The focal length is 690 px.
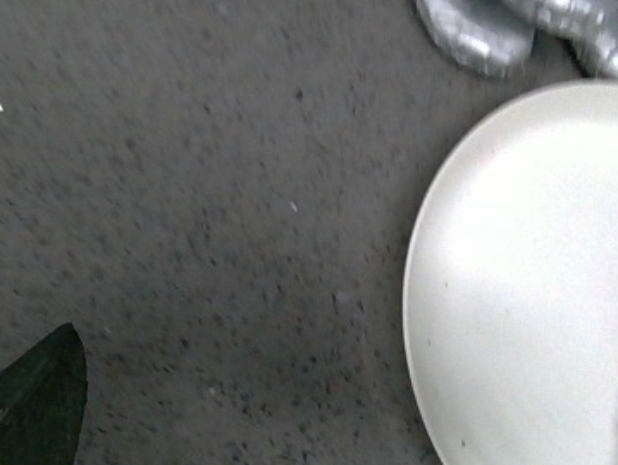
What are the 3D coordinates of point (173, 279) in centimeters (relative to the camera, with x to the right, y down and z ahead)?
(-4.5, 1.6, 22.9)

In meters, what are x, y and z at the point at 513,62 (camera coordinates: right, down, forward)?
(0.081, -0.067, 0.270)

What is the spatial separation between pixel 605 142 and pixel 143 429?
211mm

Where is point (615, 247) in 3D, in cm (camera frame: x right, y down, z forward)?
(12.2, 0.6, 27.4)

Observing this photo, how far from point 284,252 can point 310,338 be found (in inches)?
1.22

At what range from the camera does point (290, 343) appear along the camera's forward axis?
23.2 cm

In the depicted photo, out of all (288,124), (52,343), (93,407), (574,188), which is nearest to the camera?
(52,343)

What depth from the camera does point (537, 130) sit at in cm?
27.1

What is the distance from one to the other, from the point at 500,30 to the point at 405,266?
10.0 cm

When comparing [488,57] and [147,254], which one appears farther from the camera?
[488,57]

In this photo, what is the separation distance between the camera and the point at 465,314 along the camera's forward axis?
9.80 inches

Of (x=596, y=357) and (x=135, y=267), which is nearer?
(x=135, y=267)

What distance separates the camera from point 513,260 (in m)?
0.26

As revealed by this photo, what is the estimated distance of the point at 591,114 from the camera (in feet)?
0.91

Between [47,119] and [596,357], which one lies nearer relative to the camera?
[47,119]

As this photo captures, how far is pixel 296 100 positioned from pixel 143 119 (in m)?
0.06

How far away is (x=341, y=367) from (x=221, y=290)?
48 millimetres

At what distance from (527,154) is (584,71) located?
56 mm

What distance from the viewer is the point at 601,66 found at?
0.930ft

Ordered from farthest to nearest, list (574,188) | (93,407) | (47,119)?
(574,188), (47,119), (93,407)

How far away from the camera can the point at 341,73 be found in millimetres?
267

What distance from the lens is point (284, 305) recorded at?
235 mm

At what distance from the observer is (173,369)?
22.1cm
